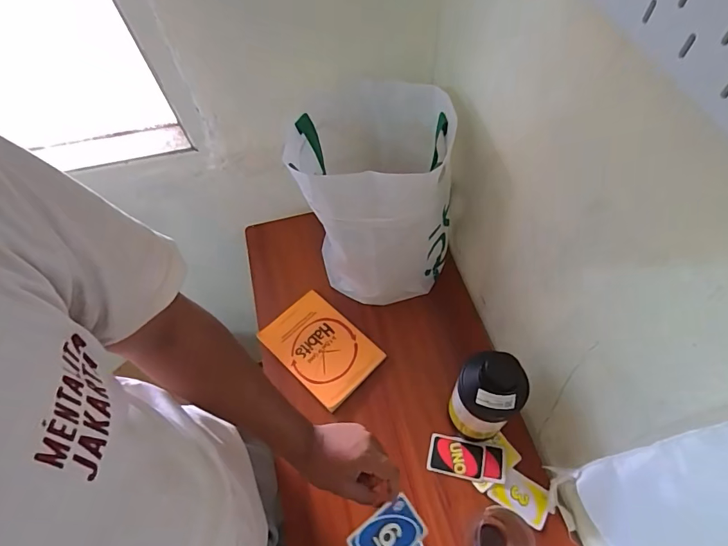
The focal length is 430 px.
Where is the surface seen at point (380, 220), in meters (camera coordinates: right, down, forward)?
(0.025, -0.075, 0.611)

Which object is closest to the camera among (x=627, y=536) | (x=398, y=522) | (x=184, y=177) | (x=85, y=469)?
(x=85, y=469)

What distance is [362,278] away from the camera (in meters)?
0.76

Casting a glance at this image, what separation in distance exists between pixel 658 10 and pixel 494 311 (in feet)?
1.72

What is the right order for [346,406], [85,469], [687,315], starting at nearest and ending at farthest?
1. [85,469]
2. [687,315]
3. [346,406]

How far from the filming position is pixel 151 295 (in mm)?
345

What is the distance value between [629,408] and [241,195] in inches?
28.16

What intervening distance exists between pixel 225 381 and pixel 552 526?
0.51 meters

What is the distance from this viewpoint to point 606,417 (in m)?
0.45

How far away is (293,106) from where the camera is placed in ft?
2.22

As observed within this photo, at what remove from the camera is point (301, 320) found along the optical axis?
2.640 ft

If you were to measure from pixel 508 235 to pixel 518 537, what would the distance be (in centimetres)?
43.4

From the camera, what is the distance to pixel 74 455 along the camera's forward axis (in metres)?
0.23

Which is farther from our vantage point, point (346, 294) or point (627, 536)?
point (346, 294)

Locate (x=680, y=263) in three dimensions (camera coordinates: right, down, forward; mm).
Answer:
(242, -8, 316)

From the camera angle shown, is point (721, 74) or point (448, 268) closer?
point (721, 74)

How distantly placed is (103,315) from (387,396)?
517 millimetres

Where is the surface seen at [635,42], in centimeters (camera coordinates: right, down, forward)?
(19.1, -16.2, 29.3)

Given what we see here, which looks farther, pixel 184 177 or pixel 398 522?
pixel 184 177

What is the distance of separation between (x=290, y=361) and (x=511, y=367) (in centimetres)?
39.7

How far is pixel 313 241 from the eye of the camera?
2.820 feet

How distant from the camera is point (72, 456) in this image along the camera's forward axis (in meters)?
0.23

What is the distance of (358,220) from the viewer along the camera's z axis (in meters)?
0.62
